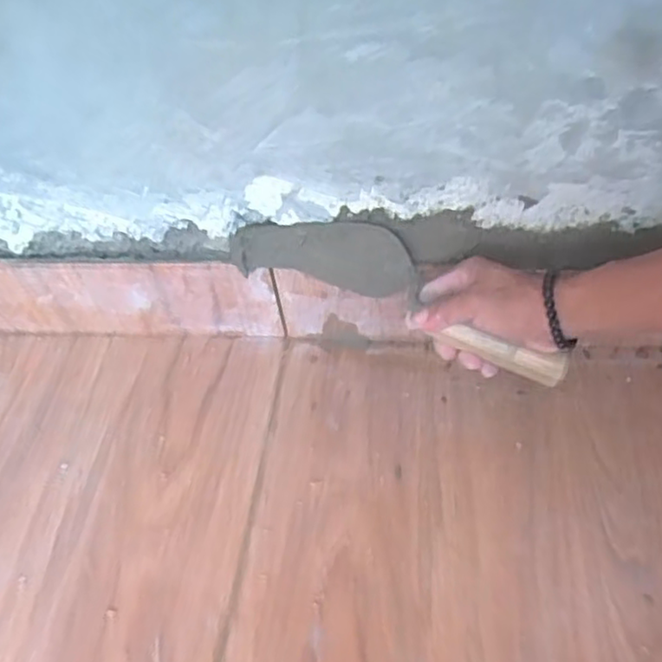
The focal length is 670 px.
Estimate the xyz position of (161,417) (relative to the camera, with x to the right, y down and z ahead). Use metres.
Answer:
(-0.151, 0.077, 0.635)

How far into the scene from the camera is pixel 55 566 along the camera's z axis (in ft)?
1.836

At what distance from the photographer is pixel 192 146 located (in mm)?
524

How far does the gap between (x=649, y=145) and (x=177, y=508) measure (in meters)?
0.468

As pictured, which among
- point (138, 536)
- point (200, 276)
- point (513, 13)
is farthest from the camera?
point (200, 276)

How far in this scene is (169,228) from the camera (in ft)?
1.989

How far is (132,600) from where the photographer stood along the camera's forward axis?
533 mm

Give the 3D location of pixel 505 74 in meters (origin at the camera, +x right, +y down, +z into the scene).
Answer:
(0.119, -0.175, 0.440)

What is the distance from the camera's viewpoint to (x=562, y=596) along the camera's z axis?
49.4 cm

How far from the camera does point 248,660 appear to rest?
0.497m

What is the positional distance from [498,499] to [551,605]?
0.295ft

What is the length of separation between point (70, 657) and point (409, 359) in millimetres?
359

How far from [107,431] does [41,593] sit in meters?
0.139

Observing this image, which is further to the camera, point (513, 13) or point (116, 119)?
point (116, 119)

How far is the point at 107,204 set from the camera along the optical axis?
0.577 m

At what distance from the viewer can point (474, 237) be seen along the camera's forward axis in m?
0.550

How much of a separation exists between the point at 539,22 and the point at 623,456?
1.184ft

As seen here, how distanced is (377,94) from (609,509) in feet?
1.221

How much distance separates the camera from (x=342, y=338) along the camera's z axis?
2.191 feet

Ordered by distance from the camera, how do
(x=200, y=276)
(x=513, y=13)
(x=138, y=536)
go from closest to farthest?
(x=513, y=13), (x=138, y=536), (x=200, y=276)

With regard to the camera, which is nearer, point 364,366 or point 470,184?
point 470,184

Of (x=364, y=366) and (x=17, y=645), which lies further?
(x=364, y=366)

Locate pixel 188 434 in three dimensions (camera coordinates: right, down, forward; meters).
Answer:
(-0.125, 0.091, 0.621)
